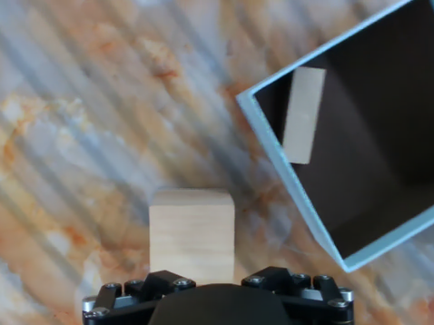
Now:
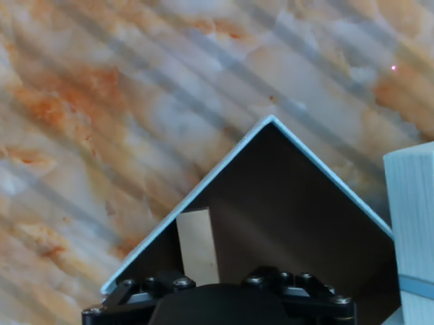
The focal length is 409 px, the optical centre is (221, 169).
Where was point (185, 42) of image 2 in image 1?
out of view
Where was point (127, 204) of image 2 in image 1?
[246, 48]
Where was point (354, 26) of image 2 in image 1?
out of view
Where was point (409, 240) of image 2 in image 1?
out of view
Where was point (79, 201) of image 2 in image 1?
[204, 31]
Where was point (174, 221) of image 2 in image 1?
[287, 76]
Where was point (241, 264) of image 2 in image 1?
[331, 133]
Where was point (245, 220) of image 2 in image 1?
[347, 93]
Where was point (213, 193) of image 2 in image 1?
[327, 61]
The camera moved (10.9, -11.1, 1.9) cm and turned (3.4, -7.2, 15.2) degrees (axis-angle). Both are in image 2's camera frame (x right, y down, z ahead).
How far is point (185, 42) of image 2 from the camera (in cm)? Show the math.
Match in image 1: out of view, so can't triangulate
Estimated depth ≈ 30.0 cm
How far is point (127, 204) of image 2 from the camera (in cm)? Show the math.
Match in image 1: (246, 48)
Lens distortion: small
Without the rotation = (246, 48) rotated by (-3.4, 7.2, -15.2) degrees = (267, 64)
Disparity in x = 267 - 127 = 140 px
Pixels from centre = 267 - 221 = 46 px
Depth = (focal length * move right - pixels from centre * move ahead) / disparity = (409 * 10.9 - 46 * 1.9) / 140 = (4458.1 - 87.4) / 140 = 4370.7 / 140 = 31.2 cm
